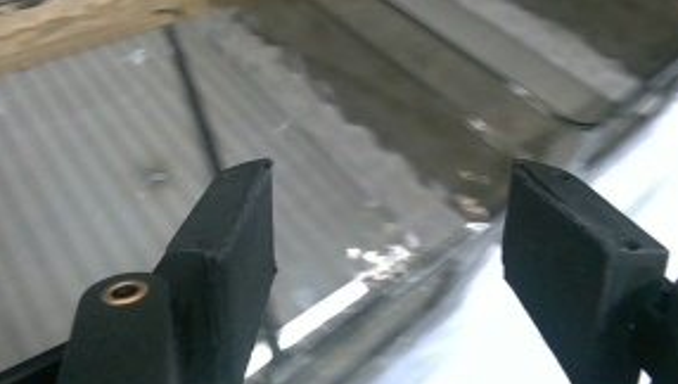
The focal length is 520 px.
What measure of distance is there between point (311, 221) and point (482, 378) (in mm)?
95

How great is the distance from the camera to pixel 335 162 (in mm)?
256

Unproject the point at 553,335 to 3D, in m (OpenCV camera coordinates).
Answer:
(0.035, 0.023, 0.085)

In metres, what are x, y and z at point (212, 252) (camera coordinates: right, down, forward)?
(-0.017, 0.008, 0.071)

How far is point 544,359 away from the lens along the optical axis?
0.205 metres

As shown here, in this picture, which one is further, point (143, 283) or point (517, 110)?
point (517, 110)

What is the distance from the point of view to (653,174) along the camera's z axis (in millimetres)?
281

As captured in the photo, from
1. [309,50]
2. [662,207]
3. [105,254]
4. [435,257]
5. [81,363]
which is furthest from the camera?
[662,207]

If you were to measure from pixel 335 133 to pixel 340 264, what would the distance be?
0.065m

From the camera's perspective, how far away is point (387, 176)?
243 mm

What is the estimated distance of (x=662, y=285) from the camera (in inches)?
2.75

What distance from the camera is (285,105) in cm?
27.4

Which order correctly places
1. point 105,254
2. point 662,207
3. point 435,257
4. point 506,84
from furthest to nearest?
point 662,207, point 105,254, point 506,84, point 435,257

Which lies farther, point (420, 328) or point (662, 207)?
point (662, 207)

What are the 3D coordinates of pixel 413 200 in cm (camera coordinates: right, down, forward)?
(3.6, 0.4, 24.6)

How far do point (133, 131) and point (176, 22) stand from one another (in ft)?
0.316

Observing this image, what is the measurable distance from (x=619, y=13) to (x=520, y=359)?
0.215 metres

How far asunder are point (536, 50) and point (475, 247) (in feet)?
0.765

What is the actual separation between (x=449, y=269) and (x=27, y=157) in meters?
0.198

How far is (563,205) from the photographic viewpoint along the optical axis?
3.23 inches

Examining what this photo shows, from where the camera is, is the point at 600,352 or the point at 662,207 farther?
the point at 662,207

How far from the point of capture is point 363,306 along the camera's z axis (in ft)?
0.416

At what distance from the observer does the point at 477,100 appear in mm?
205
